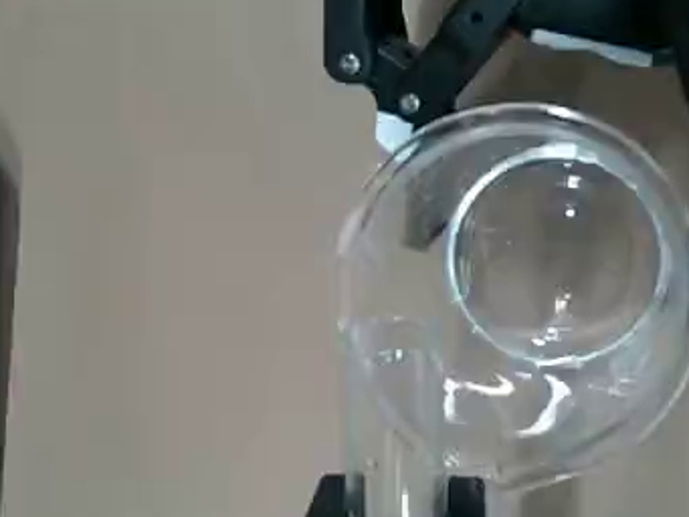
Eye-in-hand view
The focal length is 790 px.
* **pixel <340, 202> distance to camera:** 0.269 m
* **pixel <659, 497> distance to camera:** 0.243 m
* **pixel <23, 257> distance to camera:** 0.308 m
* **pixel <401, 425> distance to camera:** 0.150 m
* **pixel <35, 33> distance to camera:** 0.298 m
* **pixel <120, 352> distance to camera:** 0.299 m
